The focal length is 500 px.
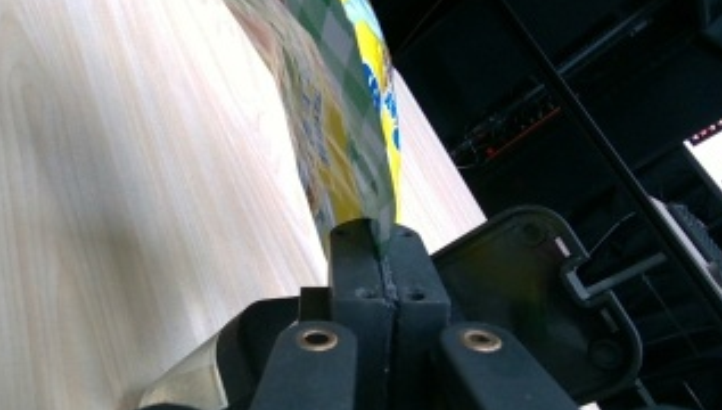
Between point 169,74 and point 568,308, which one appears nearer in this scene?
point 568,308

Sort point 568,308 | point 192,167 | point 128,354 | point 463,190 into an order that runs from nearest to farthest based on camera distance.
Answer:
1. point 568,308
2. point 128,354
3. point 192,167
4. point 463,190

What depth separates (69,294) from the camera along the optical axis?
0.20m

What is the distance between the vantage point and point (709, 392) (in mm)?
1089

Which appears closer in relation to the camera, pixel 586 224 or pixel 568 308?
pixel 568 308

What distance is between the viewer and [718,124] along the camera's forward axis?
1.51 m

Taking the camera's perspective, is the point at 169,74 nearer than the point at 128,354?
No

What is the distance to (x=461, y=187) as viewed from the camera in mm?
648

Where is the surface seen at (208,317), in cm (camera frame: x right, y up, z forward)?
(-7.9, -5.8, 24.8)

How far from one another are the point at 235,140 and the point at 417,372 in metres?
0.30

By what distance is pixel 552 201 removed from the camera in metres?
1.85

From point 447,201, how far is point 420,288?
0.51m

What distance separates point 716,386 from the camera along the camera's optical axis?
1076 millimetres

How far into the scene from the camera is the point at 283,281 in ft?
1.00

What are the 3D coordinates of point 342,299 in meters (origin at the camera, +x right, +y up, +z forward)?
(-0.003, -0.015, 0.079)

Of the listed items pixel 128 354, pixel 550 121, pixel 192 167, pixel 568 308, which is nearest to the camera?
pixel 568 308

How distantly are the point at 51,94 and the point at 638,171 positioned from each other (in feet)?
5.70

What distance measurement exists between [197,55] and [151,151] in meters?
0.12

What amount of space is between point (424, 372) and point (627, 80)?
2.14 m

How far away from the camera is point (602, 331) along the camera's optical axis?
0.17m

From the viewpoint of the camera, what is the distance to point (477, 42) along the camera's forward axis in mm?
1577

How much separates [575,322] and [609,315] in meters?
0.01

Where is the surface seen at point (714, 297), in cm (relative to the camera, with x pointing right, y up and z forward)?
(72.1, -19.1, 105.1)
